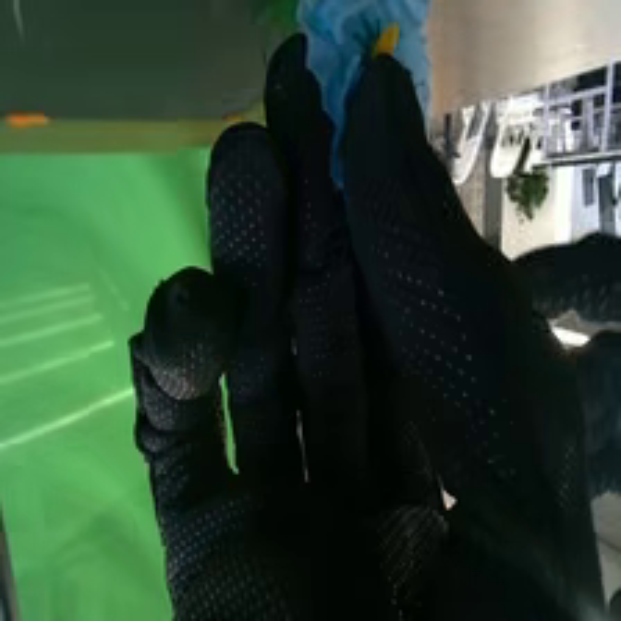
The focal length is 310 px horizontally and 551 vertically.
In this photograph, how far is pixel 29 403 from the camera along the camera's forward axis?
981mm

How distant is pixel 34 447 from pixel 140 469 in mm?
310

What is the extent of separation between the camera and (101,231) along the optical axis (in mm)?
1009

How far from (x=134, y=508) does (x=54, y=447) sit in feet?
0.933

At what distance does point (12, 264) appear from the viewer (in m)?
0.928

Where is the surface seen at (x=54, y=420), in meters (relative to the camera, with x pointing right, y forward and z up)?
(-0.851, 1.017, -0.206)

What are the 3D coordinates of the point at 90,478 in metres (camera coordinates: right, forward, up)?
(-0.780, 1.083, -0.334)

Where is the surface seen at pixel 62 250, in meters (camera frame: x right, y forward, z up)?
(-0.790, 0.976, 0.102)

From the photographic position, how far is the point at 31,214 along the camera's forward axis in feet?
3.066

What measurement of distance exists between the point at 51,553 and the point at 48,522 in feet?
0.204

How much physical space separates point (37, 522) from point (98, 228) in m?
0.578

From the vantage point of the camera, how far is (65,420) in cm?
103.3

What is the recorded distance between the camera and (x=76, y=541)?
42.36 inches

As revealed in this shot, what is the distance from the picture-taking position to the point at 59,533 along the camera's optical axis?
1049 millimetres

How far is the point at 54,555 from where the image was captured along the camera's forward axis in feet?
3.429

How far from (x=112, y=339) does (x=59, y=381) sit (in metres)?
0.166

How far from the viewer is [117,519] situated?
1138 mm

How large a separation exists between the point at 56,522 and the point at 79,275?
1.568 feet
